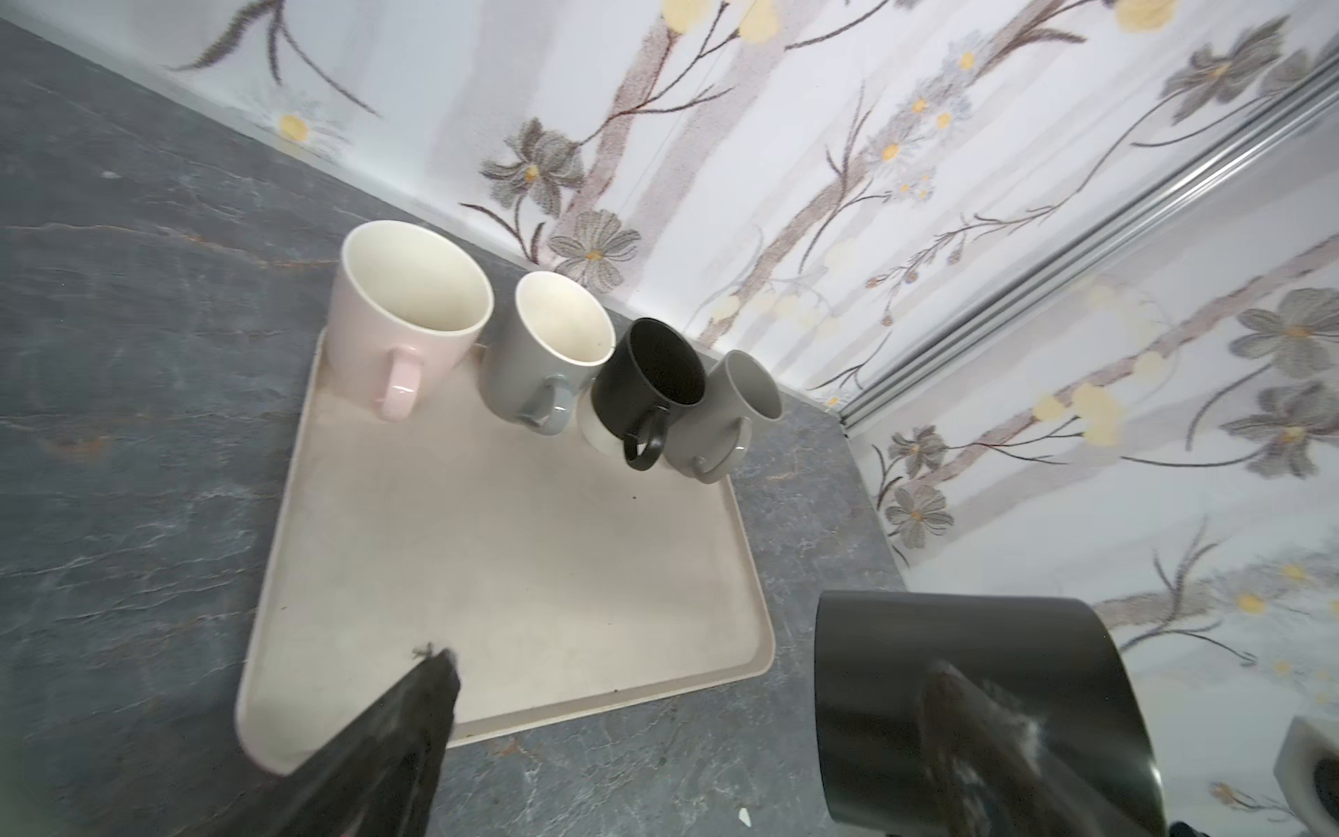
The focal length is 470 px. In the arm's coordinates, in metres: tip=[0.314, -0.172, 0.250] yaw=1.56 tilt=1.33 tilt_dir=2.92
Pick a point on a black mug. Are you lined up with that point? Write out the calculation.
Black mug: at (630, 379)
Where the gripper would land, going straight down: (364, 808)
Error right in the picture ≈ 0.061 m
Error up in the picture ≈ 0.248 m
Picture right, in the arm's axes = (cos(yaw), sin(yaw)) = (cos(1.56), sin(1.56)) = (0.011, 1.000)
Picture up, in the arm's axes = (-sin(yaw), cos(yaw)) = (-1.000, 0.011)
Move = error right · picture right + error up · picture up = 0.061 · (0.011, 1.000) + 0.248 · (-1.000, 0.011) = (-0.247, 0.064) m
New position = tip + move = (0.314, -0.172) + (-0.247, 0.064) = (0.067, -0.108) m
Distance to move = √((-0.247)² + 0.064²) = 0.255 m
Lined up (within 0.02 m)? 0.255 ≥ 0.02, so no
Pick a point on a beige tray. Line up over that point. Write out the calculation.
Beige tray: at (462, 533)
Where the gripper would land, going straight down: (364, 808)
Error right in the picture ≈ 0.000 m
Error up in the picture ≈ 0.135 m
Picture right, in the arm's axes = (cos(yaw), sin(yaw)) = (cos(1.56), sin(1.56)) = (0.011, 1.000)
Picture up, in the arm's axes = (-sin(yaw), cos(yaw)) = (-1.000, 0.011)
Move = error right · picture right + error up · picture up = 0.000 · (0.011, 1.000) + 0.135 · (-1.000, 0.011) = (-0.135, 0.001) m
New position = tip + move = (0.314, -0.172) + (-0.135, 0.001) = (0.179, -0.171) m
Distance to move = √((-0.135)² + 0.001²) = 0.135 m
Lined up already (within 0.02 m)? 0.135 ≥ 0.02, so no
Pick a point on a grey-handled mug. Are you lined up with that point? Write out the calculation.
Grey-handled mug: at (736, 411)
Where the gripper would land, going straight down: (364, 808)
Error right in the picture ≈ 0.164 m
Error up in the picture ≈ 0.268 m
Picture right, in the arm's axes = (cos(yaw), sin(yaw)) = (cos(1.56), sin(1.56)) = (0.011, 1.000)
Picture up, in the arm's axes = (-sin(yaw), cos(yaw)) = (-1.000, 0.011)
Move = error right · picture right + error up · picture up = 0.164 · (0.011, 1.000) + 0.268 · (-1.000, 0.011) = (-0.266, 0.167) m
New position = tip + move = (0.314, -0.172) + (-0.266, 0.167) = (0.048, -0.005) m
Distance to move = √((-0.266)² + 0.167²) = 0.314 m
Lined up (within 0.02 m)? 0.314 ≥ 0.02, so no
